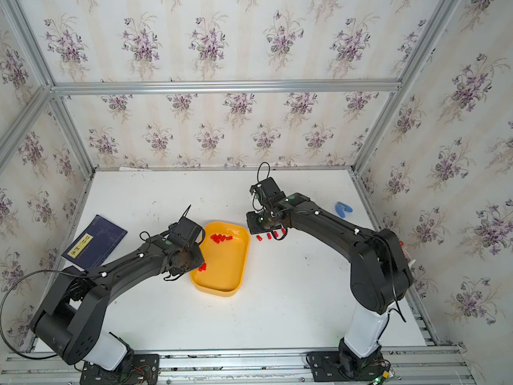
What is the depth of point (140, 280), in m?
0.564
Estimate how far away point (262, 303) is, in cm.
85.9
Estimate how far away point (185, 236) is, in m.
0.696
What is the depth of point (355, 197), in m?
1.145
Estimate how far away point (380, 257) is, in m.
0.549
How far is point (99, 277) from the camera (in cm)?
47.7
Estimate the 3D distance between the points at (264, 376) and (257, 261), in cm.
32.9
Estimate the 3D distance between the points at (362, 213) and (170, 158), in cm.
81.2
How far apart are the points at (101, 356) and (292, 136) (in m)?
0.990
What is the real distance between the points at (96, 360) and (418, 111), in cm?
115.7
